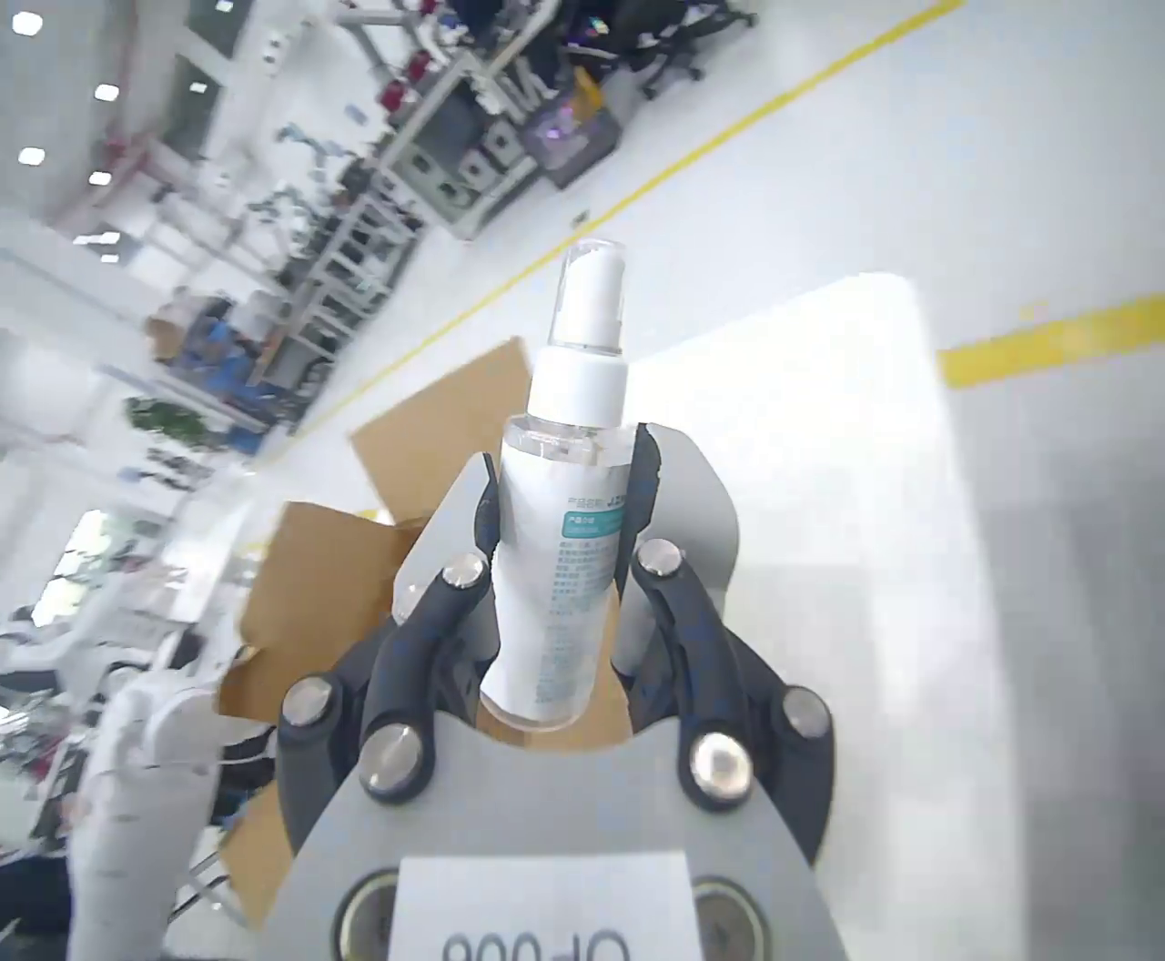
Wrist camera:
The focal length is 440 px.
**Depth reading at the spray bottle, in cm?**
Approximately 10.8 cm

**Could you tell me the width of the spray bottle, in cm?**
Approximately 3.3 cm

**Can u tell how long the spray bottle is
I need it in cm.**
Approximately 13.7 cm

